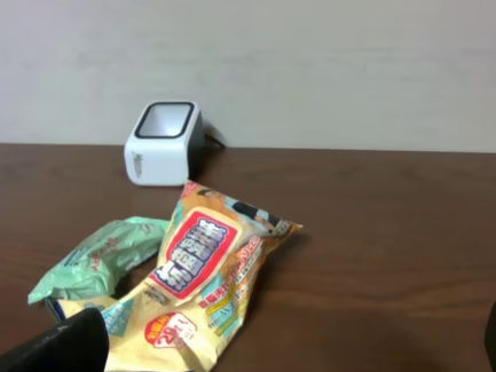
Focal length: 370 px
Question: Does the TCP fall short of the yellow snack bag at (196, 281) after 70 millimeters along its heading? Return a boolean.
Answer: True

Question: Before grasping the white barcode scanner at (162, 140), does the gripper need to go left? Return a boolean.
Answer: True

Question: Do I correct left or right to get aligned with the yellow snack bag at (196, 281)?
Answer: I'd say left.

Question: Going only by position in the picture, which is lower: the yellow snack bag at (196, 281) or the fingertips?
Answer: In the picture, the fingertips appear lower than the yellow snack bag at (196, 281).

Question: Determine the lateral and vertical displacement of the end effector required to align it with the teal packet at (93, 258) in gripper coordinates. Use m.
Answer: To line the gripper up with the teal packet at (93, 258) in its own frame, it should move 0.169 meters left and 0.101 meters down.

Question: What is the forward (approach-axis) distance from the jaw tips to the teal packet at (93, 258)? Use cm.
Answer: The teal packet at (93, 258): 19.5 centimeters.

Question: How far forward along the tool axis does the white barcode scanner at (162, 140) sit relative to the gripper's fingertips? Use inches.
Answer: About 15.5 inches, forward only.

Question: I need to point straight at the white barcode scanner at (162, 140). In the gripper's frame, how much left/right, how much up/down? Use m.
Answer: Move 0.167 meters left and 0.051 meters down.

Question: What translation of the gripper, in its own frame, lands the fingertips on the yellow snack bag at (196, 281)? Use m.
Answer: Move 0.071 meters left, 0.095 meters down and 0.156 meters forward.

